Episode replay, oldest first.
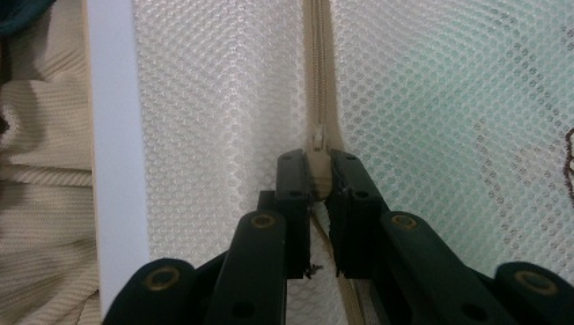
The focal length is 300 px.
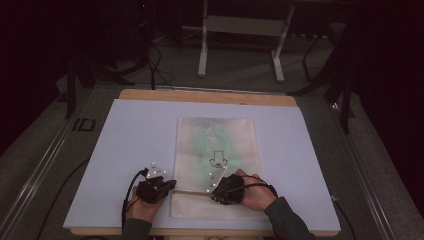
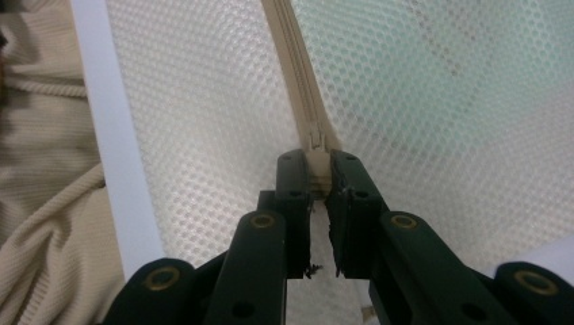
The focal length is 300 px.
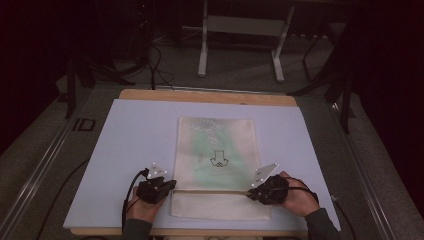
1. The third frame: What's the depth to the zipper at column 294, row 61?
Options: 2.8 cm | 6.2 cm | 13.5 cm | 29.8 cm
13.5 cm
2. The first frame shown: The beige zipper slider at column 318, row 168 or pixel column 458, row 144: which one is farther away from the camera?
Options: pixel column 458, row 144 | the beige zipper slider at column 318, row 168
pixel column 458, row 144
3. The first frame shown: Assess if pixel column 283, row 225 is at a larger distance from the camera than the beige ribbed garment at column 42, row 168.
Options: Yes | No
No
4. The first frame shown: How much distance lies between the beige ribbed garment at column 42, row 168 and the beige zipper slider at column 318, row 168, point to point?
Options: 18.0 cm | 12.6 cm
18.0 cm
